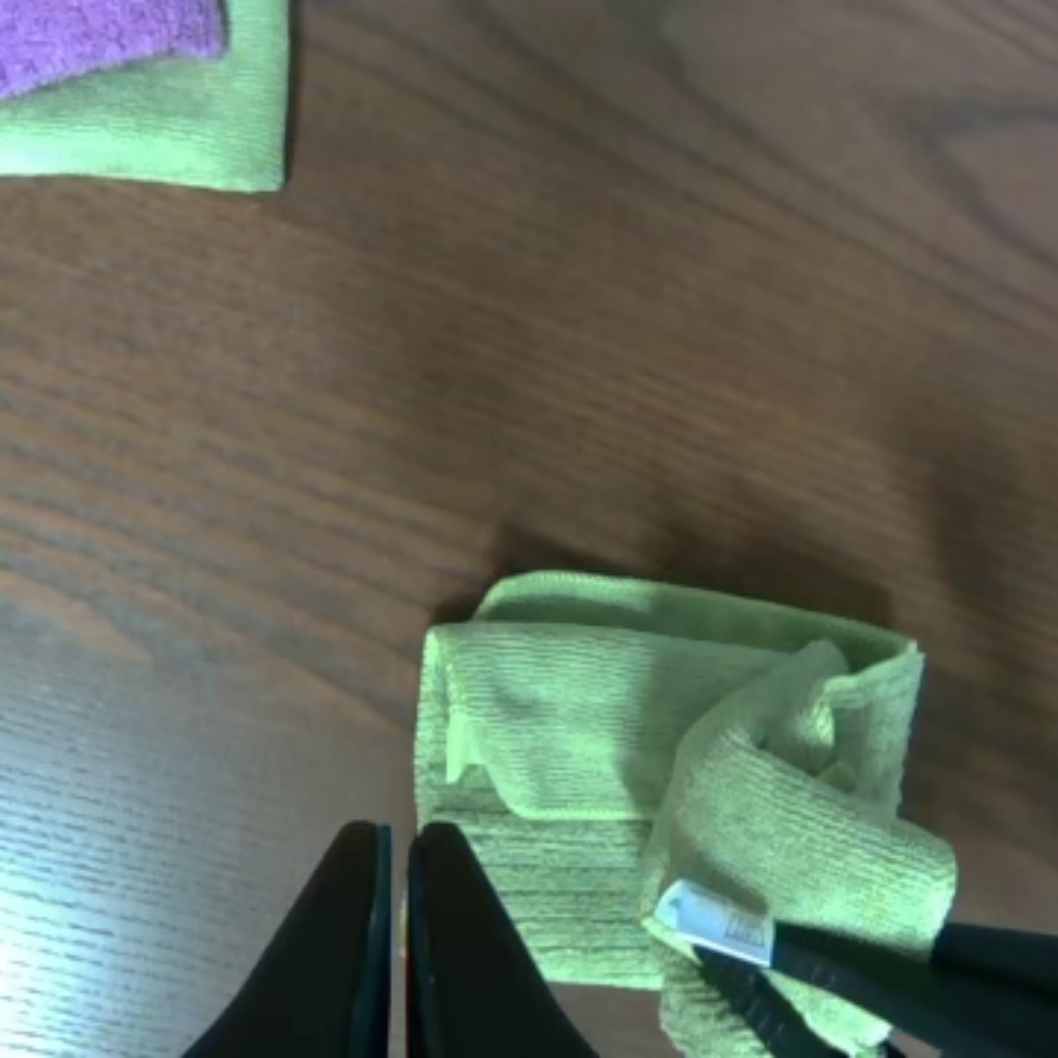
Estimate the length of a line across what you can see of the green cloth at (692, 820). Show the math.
Physical size ≈ 14.1 cm
Opposite edges: (418, 788), (949, 850)
Size in the image = sqrt((949 - 418)^2 + (850 - 788)^2) = 535 px
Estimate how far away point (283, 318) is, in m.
0.29
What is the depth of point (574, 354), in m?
0.31
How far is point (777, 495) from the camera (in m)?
0.32
